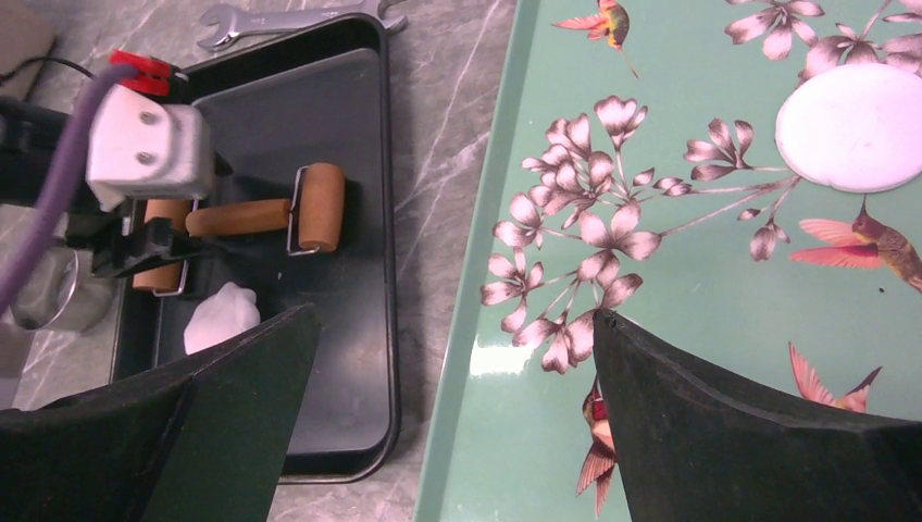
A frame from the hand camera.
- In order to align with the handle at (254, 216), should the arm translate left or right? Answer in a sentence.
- To bring the tool in line with the handle at (254, 216), nudge it left.
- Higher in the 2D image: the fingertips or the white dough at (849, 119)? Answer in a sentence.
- The white dough at (849, 119) is higher in the 2D image.
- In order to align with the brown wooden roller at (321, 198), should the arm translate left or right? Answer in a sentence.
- To bring the tool in line with the brown wooden roller at (321, 198), nudge it left.
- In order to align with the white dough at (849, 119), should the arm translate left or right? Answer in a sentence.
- To bring the tool in line with the white dough at (849, 119), nudge it right.
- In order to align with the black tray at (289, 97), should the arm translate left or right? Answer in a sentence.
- To bring the tool in line with the black tray at (289, 97), nudge it left.
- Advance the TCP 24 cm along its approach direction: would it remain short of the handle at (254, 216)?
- No.
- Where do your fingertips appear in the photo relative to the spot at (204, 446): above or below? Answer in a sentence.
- The fingertips appear above the spot at (204, 446) in the photo.
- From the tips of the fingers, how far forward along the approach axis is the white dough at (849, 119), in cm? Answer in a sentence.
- Projected onto the approach axis, the distance from the fingertips to the white dough at (849, 119) comes to 14.1 cm.
